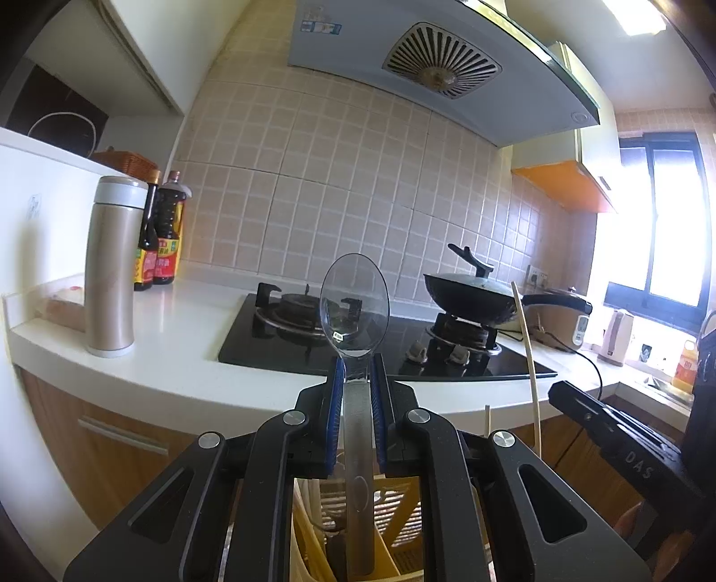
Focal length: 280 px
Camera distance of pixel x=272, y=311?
21.4 inches.
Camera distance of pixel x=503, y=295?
22.0 inches.
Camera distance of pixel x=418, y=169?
34.1 inches.
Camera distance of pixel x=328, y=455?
2.6 inches.
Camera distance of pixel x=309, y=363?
14.9 inches.
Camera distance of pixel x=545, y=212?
42.4 inches.
